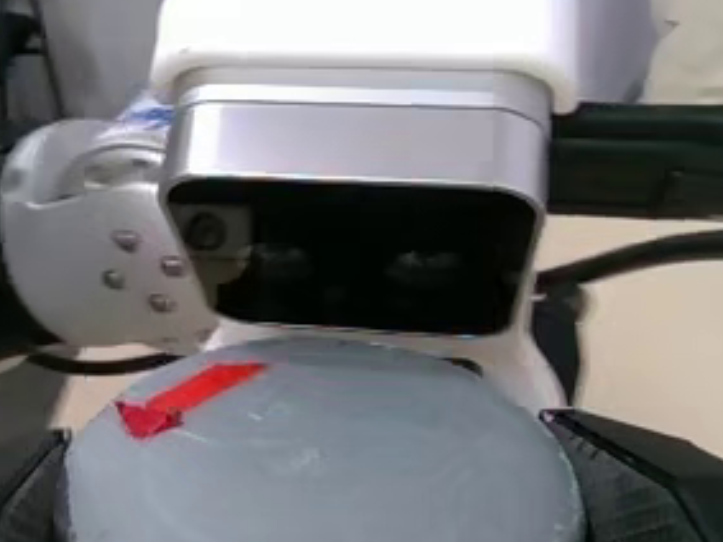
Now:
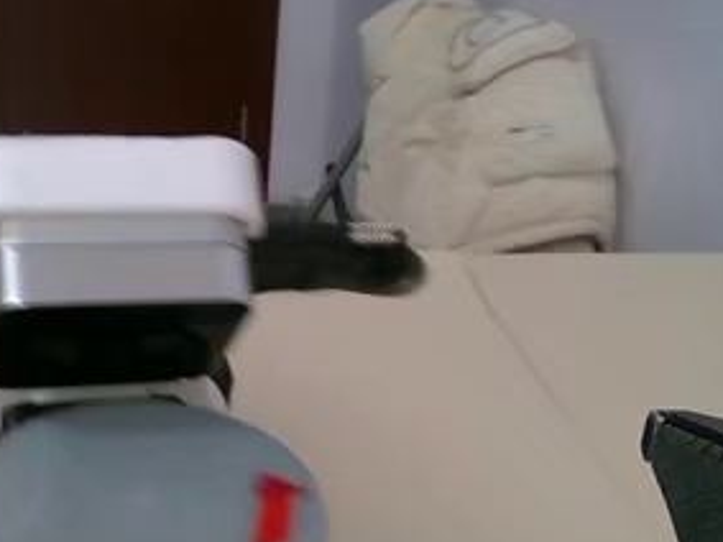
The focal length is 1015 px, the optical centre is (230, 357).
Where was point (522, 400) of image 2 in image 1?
out of view
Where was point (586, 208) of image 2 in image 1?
out of view
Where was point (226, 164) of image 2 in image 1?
moved
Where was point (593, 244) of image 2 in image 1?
out of view
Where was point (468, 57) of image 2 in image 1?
out of view
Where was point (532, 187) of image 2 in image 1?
out of view
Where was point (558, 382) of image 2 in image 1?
out of view
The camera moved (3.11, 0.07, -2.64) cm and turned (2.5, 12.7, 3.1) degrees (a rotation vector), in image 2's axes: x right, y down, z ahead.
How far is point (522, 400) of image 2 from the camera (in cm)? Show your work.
In image 1: out of view, so can't triangulate
Estimated depth ≈ 55.8 cm
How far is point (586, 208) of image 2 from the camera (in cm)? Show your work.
In image 1: out of view, so can't triangulate
Estimated depth ≈ 116.6 cm
